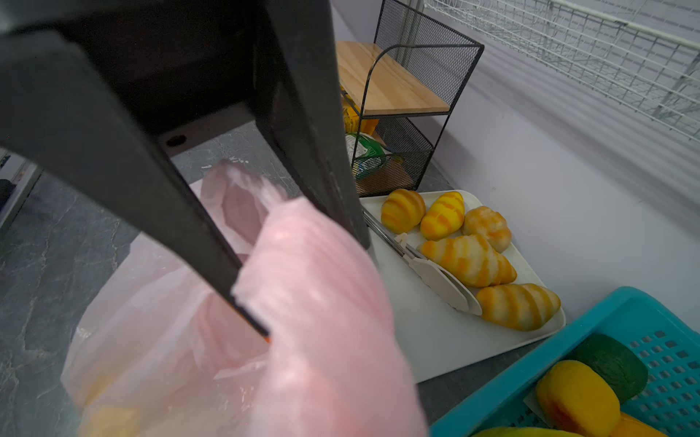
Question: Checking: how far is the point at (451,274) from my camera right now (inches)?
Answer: 13.5

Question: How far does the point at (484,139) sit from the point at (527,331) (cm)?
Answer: 33.1

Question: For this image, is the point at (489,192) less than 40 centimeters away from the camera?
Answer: Nope

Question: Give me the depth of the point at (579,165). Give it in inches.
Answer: 14.2

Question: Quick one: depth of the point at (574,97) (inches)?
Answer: 14.0

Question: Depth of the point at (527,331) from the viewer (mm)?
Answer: 329

